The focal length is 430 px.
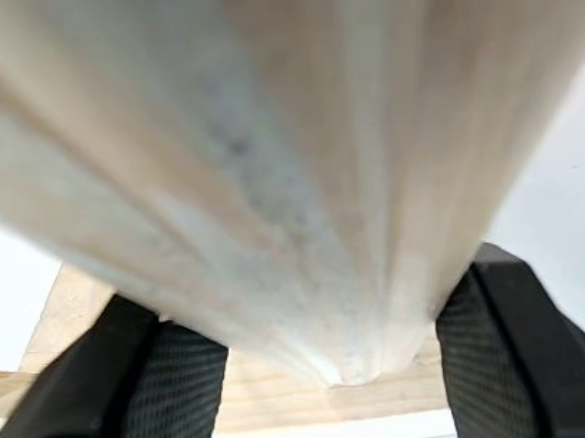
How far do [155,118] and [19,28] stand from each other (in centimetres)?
1.3

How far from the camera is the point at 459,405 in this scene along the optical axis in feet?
0.237

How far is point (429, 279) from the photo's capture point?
66mm

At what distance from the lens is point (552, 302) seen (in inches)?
2.42

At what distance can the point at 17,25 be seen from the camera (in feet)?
0.134

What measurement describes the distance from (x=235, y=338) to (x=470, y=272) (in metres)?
0.041

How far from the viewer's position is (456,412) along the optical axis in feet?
0.243

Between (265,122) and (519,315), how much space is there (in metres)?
0.045

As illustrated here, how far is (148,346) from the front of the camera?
0.205 feet

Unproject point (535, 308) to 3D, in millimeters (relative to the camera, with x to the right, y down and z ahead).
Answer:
(35, 13, 61)

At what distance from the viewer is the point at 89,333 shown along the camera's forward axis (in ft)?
0.213

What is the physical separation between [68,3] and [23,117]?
0.043ft

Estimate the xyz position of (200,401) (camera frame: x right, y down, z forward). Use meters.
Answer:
(-0.016, 0.031, 0.076)

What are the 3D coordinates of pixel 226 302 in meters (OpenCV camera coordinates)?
(-0.010, 0.013, 0.067)

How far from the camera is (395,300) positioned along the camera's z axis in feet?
0.225

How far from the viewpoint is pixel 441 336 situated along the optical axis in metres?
0.078
